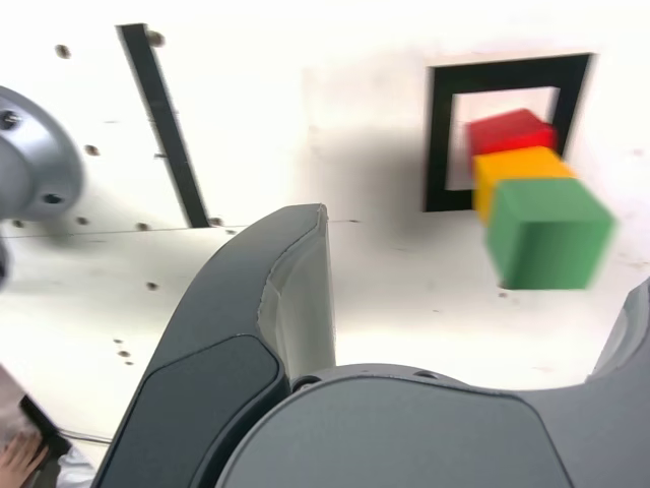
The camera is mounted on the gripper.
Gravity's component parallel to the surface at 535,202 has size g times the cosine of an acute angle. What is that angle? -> 0 deg
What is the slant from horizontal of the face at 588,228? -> 6 deg
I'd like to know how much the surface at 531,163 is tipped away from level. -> 90 deg
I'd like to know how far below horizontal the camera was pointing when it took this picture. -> 54 deg
